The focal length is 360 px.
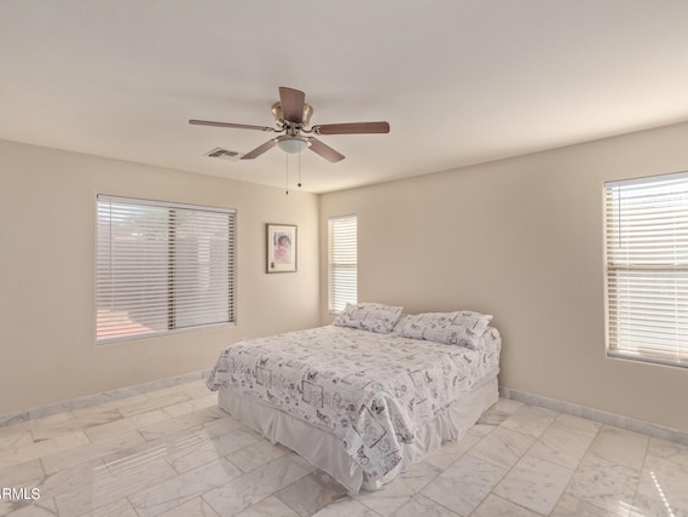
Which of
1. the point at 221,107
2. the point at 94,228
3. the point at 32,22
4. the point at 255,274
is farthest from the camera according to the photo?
the point at 255,274

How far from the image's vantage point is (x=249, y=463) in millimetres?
2624

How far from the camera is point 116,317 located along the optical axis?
384 cm

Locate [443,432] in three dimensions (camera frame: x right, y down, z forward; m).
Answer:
(0.79, 1.38, 2.88)

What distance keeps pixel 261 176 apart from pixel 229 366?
7.75 ft

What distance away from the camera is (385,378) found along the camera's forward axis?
2.57 meters

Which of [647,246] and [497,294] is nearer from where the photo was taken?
[647,246]

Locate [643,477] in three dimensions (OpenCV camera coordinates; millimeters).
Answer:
(2005, 1463, 2434)

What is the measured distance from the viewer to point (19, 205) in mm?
3251

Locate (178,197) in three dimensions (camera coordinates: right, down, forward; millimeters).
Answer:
(-1951, -713, 4247)

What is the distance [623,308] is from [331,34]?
3299 millimetres

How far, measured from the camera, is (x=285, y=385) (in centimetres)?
282

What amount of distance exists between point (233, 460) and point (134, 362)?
199cm

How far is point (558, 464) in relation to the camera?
2.60 m

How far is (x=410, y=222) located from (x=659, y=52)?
2927mm

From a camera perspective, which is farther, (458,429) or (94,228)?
(94,228)

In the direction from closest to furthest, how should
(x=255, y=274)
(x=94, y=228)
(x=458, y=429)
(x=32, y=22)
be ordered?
(x=32, y=22), (x=458, y=429), (x=94, y=228), (x=255, y=274)

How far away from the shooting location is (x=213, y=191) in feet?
15.0

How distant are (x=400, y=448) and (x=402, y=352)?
3.31ft

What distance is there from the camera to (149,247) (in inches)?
161

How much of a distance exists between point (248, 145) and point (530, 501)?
135 inches

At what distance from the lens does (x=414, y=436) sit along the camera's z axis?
2.50 metres

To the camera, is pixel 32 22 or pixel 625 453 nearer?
pixel 32 22
